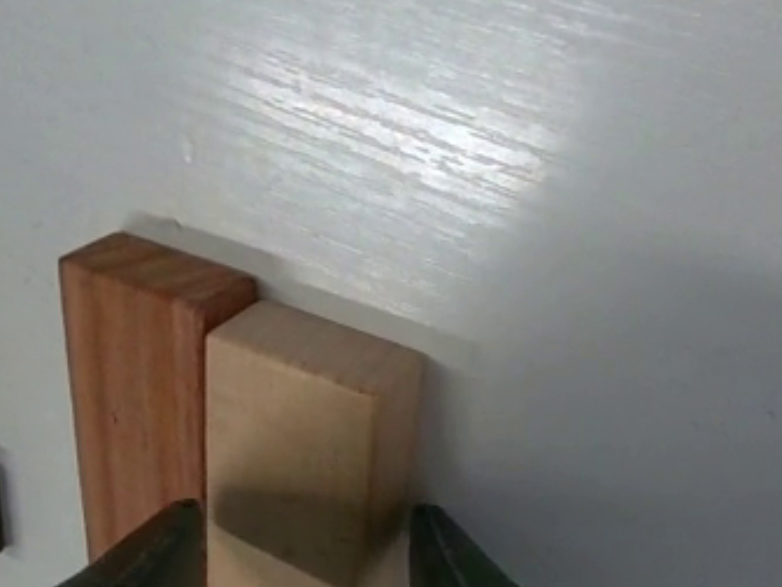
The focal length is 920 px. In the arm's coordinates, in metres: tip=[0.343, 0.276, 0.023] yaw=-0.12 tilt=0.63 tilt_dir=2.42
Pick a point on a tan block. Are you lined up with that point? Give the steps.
Tan block: pixel (301, 469)
Spot straight below the gripper: (304, 523)
Offset right in the image ≈ 0.003 m
Offset up in the image ≈ 0.014 m
Image right, in the arm's axes = (cos(yaw), sin(yaw)) = (cos(-0.12), sin(-0.12)) = (0.993, -0.120)
Image up, in the arm's axes = (-sin(yaw), cos(yaw)) = (0.120, 0.993)
Move = offset right × image right + offset up × image up = 0.003 × (0.993, -0.120) + 0.014 × (0.120, 0.993) = (0.005, 0.014) m
New position = tip + move = (0.343, 0.276) + (0.005, 0.014) = (0.348, 0.290) m
Distance to move = √(0.005² + 0.014²) = 0.015 m
Lined up (within 0.02 m)? 0.015 < 0.02, so yes
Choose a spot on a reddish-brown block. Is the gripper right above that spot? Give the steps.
Reddish-brown block: pixel (126, 415)
Spot straight below the gripper: (304, 523)
Offset right in the image ≈ -0.032 m
Offset up in the image ≈ 0.013 m
Image right, in the arm's axes = (cos(yaw), sin(yaw)) = (cos(-0.12), sin(-0.12)) = (0.993, -0.120)
Image up, in the arm's axes = (-sin(yaw), cos(yaw)) = (0.120, 0.993)
Move = offset right × image right + offset up × image up = -0.032 × (0.993, -0.120) + 0.013 × (0.120, 0.993) = (-0.030, 0.017) m
New position = tip + move = (0.343, 0.276) + (-0.030, 0.017) = (0.313, 0.293) m
Distance to move = √((-0.030)² + 0.017²) = 0.034 m
Lined up (within 0.02 m)? 0.034 ≥ 0.02, so no
